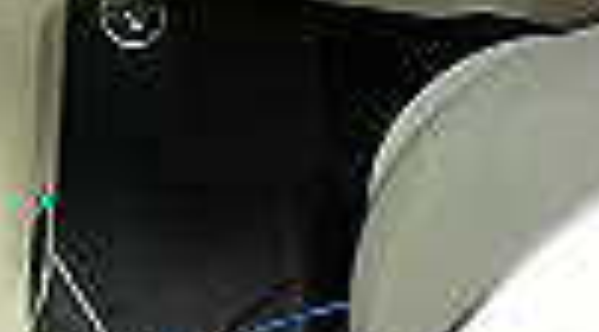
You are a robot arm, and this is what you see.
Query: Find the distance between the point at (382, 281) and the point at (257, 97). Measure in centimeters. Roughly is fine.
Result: My estimate is 34 centimeters.
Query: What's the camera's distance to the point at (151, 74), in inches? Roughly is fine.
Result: Close to 17 inches.
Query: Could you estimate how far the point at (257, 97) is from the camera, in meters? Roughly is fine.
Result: The camera is 0.47 meters from the point at (257, 97).
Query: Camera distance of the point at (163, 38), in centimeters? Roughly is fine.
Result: It's roughly 45 centimeters from the lens.
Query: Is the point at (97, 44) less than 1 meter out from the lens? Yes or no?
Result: Yes.
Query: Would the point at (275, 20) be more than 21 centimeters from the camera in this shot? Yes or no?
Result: Yes.
